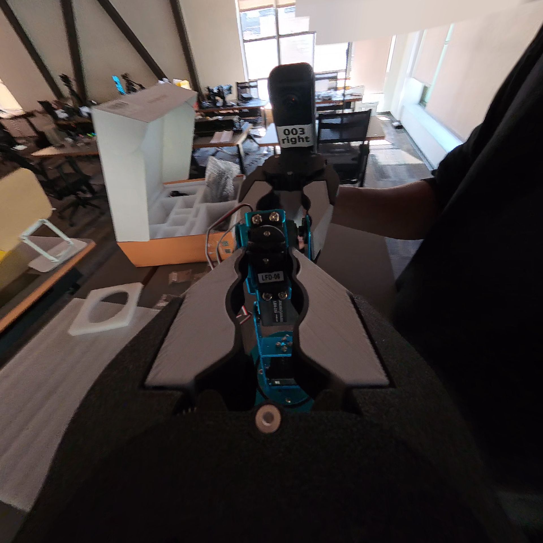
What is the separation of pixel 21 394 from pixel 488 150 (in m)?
0.751

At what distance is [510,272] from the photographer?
8.15 inches

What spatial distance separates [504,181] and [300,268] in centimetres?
23.4

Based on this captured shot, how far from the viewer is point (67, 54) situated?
4.964 m

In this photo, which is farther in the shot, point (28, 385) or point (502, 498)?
point (28, 385)

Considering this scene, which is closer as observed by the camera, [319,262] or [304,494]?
[304,494]

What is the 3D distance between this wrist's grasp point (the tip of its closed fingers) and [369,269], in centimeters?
43.4

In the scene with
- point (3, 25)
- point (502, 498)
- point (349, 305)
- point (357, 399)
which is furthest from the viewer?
point (3, 25)

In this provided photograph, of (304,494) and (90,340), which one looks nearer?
(304,494)

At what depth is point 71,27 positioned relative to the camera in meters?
4.693

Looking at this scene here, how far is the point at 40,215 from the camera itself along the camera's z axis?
1.087 m

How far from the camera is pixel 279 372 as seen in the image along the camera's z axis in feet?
0.928

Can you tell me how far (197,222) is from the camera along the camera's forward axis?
2.000ft

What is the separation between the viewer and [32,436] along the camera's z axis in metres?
0.347

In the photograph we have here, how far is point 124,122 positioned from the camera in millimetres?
374

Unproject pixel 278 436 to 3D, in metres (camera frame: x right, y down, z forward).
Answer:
(0.002, 0.036, 0.050)

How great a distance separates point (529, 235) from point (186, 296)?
27.3 cm

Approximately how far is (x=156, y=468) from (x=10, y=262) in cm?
171.1

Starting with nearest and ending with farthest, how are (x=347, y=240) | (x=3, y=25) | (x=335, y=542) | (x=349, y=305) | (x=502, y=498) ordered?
(x=335, y=542)
(x=349, y=305)
(x=502, y=498)
(x=347, y=240)
(x=3, y=25)

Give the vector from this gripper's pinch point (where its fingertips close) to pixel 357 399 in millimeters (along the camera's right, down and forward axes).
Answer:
(23, 48, -93)

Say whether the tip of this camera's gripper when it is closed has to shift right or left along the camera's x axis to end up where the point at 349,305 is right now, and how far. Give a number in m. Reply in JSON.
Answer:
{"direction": "right", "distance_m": 0.031}

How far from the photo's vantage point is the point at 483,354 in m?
0.236

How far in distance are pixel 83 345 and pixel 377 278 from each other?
623 millimetres

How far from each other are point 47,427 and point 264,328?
14.55 inches

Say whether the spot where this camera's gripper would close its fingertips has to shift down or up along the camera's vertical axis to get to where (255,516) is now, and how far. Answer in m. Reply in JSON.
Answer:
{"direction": "down", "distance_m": 0.056}

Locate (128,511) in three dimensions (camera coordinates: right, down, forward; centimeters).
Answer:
(-2.5, 4.1, 3.9)

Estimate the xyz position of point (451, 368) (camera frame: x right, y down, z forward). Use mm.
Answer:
(216, 117, 273)
